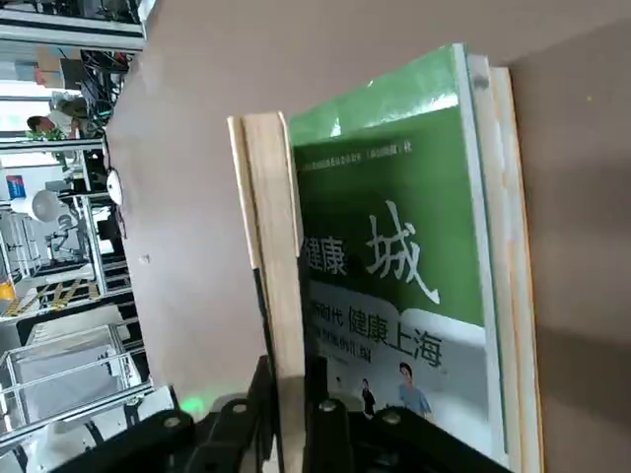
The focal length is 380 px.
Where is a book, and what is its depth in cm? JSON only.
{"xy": [261, 152], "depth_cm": 11.3}
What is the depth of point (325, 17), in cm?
27.5
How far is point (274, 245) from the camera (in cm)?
12.0
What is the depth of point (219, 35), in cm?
44.1
